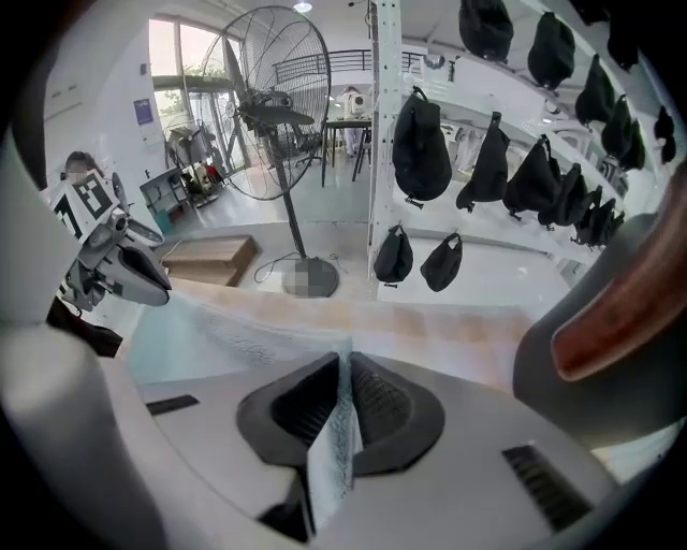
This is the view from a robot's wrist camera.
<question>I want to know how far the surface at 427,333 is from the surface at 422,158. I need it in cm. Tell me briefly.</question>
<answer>Straight-line distance, the surface at 427,333 to the surface at 422,158: 35.3 cm.</answer>
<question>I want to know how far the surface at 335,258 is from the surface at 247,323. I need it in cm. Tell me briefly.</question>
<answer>Straight-line distance, the surface at 335,258 to the surface at 247,323: 124.9 cm.</answer>
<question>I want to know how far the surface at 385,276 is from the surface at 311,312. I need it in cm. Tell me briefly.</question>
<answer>Straight-line distance, the surface at 385,276 to the surface at 311,312: 47.5 cm.</answer>
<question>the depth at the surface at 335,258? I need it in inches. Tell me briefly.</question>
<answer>Along the camera's viewing axis, the surface at 335,258 is 54.7 in out.</answer>
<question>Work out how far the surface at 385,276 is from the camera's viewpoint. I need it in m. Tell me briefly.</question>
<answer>From the lens, the surface at 385,276 is about 0.602 m away.</answer>
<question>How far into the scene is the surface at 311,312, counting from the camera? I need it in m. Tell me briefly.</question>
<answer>Measured from the camera, the surface at 311,312 is 0.165 m away.</answer>
